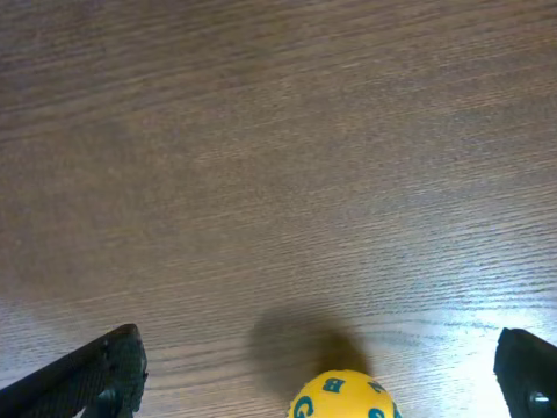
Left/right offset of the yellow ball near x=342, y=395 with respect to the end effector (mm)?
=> right 9 mm
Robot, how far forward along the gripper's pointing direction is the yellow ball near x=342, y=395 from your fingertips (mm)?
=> 64 mm
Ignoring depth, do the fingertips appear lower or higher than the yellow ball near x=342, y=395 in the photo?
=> higher
